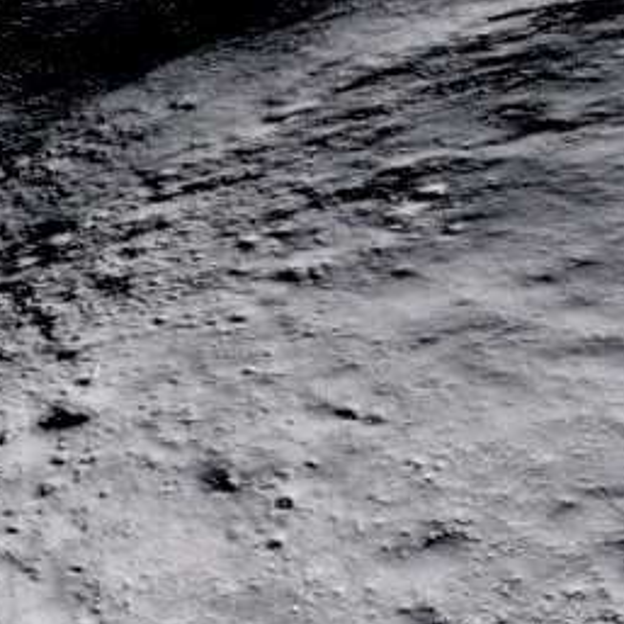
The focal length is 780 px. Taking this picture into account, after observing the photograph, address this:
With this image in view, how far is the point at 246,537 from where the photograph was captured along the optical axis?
10.5m

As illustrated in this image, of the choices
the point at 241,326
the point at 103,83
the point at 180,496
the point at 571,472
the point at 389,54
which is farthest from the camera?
the point at 103,83

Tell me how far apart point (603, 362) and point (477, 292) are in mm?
2957

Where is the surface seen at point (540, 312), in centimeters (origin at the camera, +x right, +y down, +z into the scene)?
(344, -8, 1260)

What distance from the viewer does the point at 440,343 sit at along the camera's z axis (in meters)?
12.8

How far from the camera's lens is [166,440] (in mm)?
13152

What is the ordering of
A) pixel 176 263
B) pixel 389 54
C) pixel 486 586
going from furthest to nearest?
pixel 389 54 → pixel 176 263 → pixel 486 586

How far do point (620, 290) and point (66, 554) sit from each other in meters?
9.12

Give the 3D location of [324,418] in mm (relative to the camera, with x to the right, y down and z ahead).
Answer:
(121, 1563, 12189)

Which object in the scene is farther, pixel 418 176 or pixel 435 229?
pixel 418 176

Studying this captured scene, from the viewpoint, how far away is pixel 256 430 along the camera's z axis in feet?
41.1

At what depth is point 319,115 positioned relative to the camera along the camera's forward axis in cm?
2540

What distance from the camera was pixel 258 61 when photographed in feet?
111

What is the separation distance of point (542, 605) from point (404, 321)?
19.8ft

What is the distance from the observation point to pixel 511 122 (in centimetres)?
1912

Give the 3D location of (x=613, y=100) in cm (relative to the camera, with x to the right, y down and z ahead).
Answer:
(668, -485, 1804)

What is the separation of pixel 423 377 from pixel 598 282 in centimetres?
315

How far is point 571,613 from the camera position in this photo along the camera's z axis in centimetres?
819

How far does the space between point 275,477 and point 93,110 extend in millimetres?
32194

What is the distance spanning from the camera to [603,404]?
10469 millimetres

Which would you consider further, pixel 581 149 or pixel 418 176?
pixel 418 176

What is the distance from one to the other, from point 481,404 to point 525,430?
2.76ft
